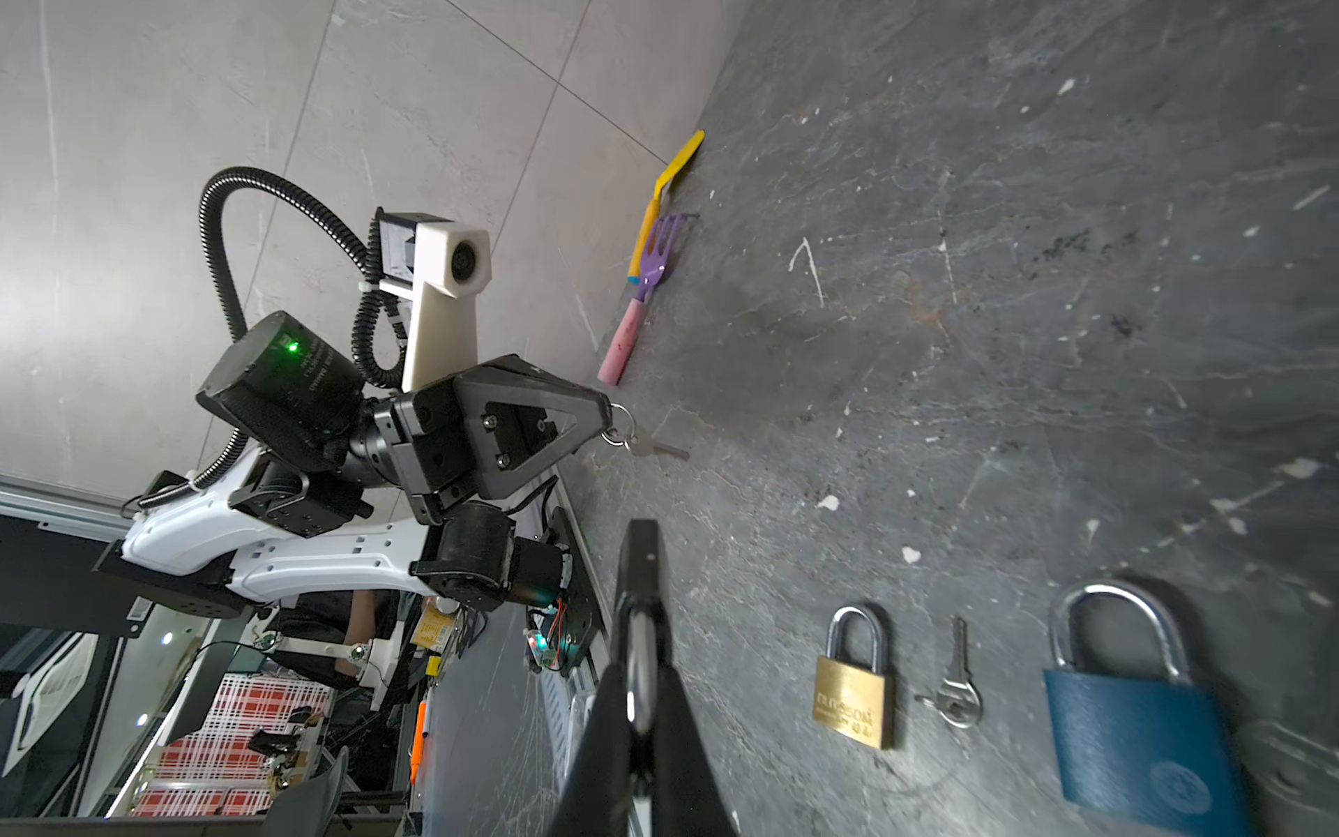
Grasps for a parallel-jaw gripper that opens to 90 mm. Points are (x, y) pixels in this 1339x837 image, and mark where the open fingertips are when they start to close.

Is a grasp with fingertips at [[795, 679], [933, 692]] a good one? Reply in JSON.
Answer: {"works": true}

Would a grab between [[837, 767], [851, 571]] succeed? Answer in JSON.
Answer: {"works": true}

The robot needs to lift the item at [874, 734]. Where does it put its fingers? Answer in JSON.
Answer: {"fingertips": [[808, 652], [919, 686]]}

